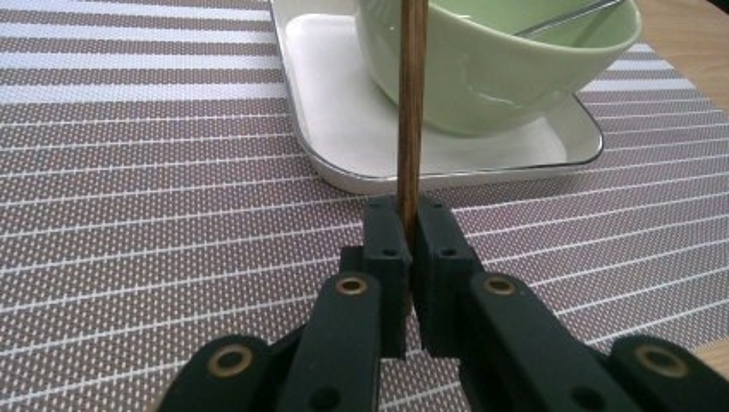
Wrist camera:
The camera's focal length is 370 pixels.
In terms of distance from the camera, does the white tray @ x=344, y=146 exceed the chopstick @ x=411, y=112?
yes
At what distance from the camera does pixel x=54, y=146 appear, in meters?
0.14
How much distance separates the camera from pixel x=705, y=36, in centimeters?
34
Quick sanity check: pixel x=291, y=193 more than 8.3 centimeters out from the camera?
yes
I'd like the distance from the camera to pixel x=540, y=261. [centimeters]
16
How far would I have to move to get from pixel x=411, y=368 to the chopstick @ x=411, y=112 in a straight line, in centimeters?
8
